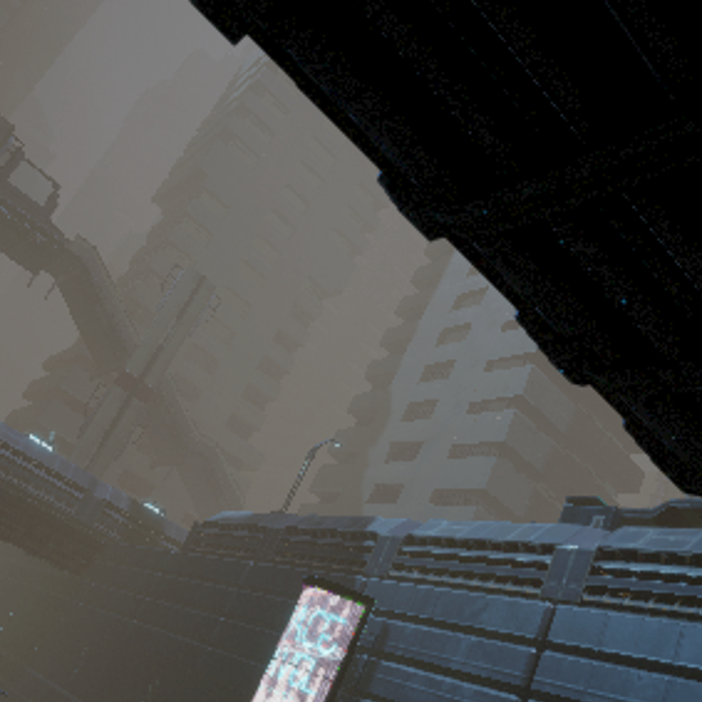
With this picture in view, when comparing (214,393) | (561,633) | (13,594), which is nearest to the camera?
(561,633)

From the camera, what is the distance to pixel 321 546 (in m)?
23.1

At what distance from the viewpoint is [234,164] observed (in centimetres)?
7134

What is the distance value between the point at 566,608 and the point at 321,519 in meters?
11.1

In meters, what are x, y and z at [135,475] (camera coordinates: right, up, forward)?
(-16.24, -9.77, 60.46)

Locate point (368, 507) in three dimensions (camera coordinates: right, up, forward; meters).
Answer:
(1.18, -9.75, 47.62)

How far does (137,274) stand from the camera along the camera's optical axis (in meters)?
67.4

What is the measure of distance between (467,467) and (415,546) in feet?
78.2

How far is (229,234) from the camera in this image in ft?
230

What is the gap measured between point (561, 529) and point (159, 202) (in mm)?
68268

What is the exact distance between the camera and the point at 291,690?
18.9 m

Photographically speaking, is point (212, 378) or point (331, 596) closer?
point (331, 596)

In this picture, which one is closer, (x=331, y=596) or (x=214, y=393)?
(x=331, y=596)

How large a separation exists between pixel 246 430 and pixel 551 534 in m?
53.5

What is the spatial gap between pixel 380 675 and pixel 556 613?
15.2ft

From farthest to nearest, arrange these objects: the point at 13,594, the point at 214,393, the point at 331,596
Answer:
the point at 214,393
the point at 13,594
the point at 331,596

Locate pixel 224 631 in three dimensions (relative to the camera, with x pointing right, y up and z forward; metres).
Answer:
(-3.70, -8.41, 22.95)

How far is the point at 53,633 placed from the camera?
110 ft

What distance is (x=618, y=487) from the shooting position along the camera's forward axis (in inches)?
1921

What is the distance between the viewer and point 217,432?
213 ft

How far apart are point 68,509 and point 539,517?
959 inches

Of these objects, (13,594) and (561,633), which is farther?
(13,594)

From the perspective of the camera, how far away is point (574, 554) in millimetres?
15540
